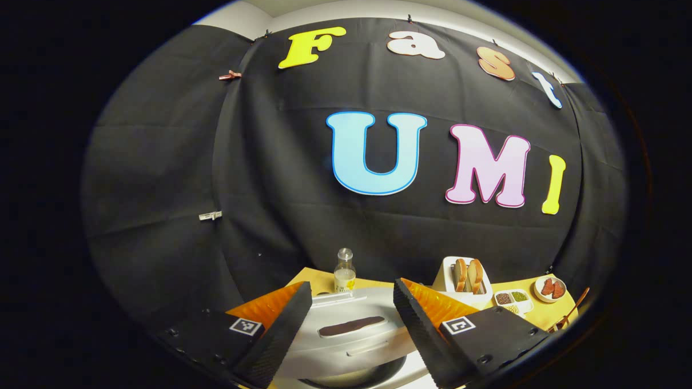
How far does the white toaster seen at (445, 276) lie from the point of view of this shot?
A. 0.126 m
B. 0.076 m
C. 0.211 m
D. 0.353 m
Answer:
D
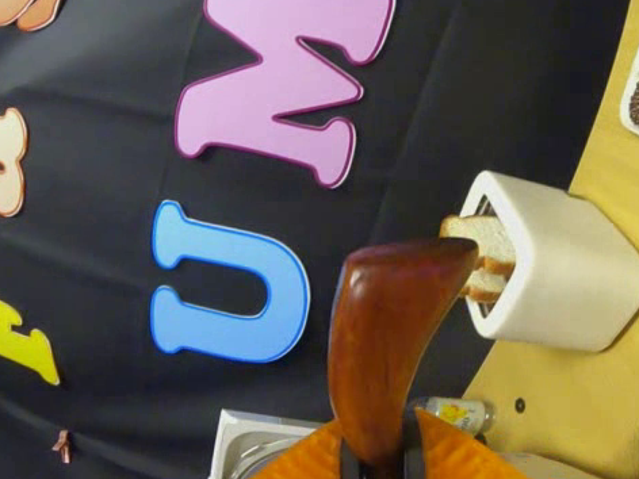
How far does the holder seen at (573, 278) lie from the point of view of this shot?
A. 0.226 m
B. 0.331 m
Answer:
B
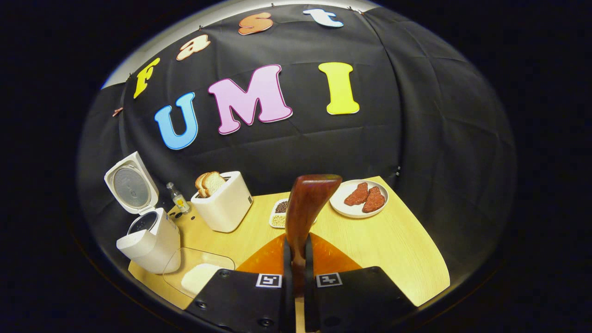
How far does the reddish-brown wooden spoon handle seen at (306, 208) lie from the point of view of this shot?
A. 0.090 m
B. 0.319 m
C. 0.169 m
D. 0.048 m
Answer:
A
